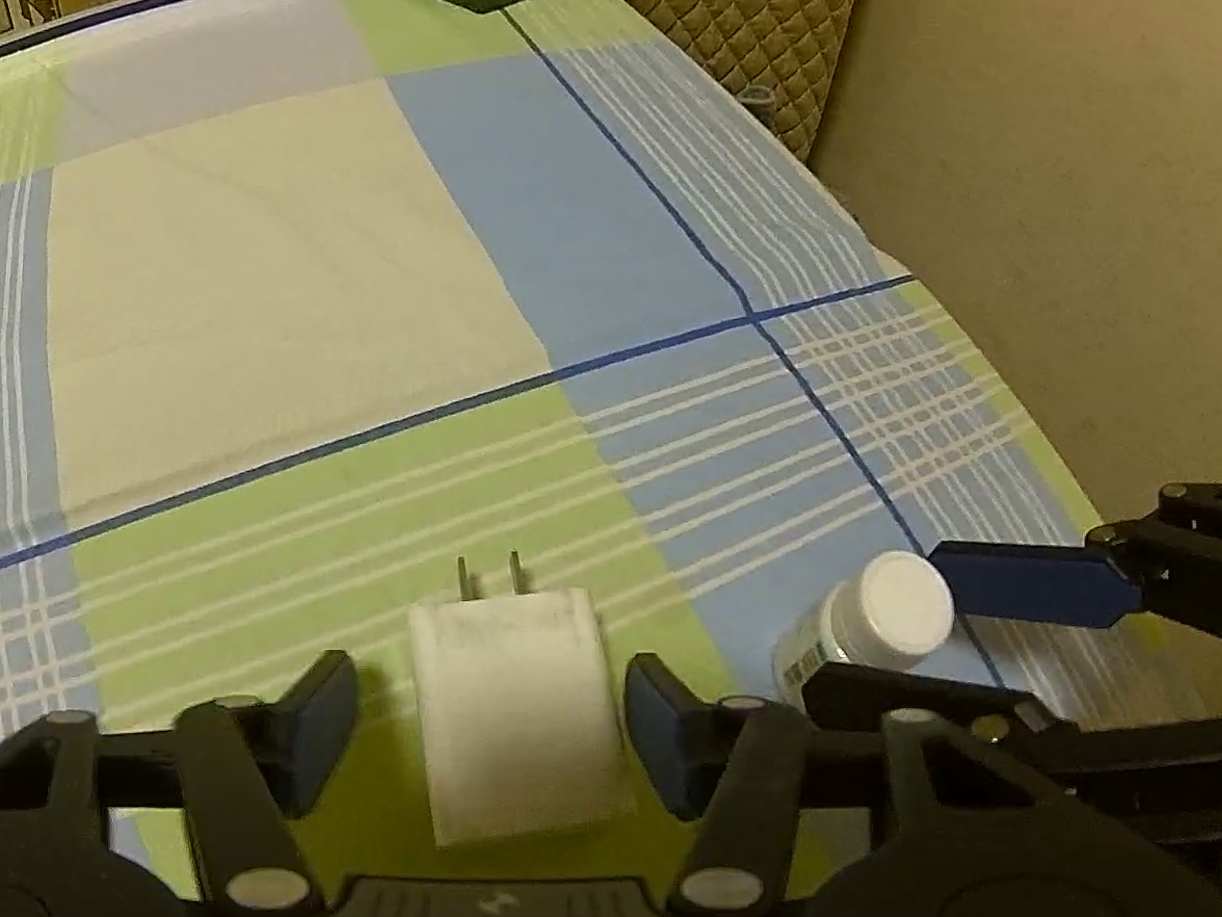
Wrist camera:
Prompt: To turn away from the bottle at (893, 613), should the wrist camera pan left or right?
Response: left

Prompt: Cropping steadily from the left border, which object starts losing pixels first: the bottle at (893, 613) or the white plug-in charger at (524, 750)?
Response: the white plug-in charger

